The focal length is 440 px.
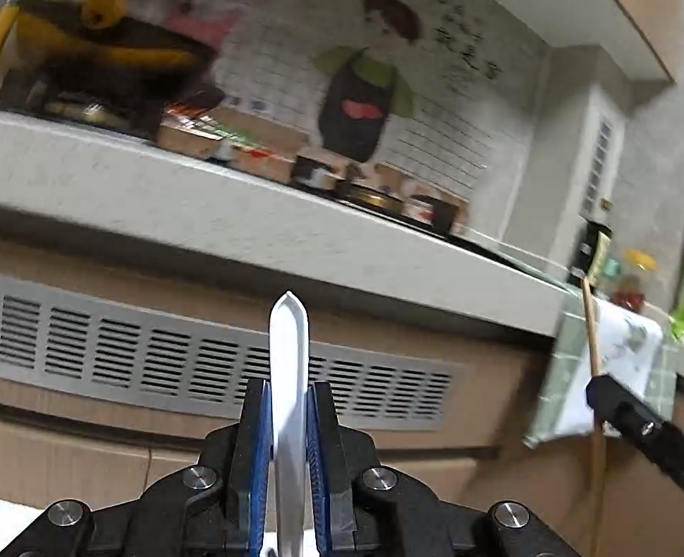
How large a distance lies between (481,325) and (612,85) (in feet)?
3.354

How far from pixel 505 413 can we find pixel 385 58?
30.18 inches

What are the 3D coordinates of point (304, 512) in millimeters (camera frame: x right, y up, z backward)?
(-9, -68, -113)

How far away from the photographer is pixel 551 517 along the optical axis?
0.703 meters

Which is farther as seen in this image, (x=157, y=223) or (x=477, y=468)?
(x=477, y=468)

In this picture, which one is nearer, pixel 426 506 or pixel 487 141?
pixel 426 506

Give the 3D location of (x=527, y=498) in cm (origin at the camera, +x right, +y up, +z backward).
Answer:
(31.9, -35.9, -61.1)

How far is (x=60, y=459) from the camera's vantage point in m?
0.280

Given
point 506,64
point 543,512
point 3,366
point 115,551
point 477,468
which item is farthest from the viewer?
point 506,64

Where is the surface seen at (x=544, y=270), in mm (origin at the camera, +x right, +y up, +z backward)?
(518, 21, -1024)

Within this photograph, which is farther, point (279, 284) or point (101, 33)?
point (101, 33)

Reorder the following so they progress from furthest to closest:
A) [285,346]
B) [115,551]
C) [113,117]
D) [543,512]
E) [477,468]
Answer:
[543,512]
[477,468]
[113,117]
[285,346]
[115,551]

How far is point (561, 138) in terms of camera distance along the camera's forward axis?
3.376ft

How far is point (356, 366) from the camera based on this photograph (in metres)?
0.368

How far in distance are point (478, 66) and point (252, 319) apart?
0.981 metres

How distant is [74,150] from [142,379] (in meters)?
0.172

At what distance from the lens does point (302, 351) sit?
12.9 cm

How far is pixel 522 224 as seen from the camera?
111.1cm

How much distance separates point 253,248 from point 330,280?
0.061m

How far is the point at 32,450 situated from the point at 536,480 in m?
0.690

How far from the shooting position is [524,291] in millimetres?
401

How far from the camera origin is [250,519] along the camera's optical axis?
72 mm

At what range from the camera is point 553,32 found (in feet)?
3.209
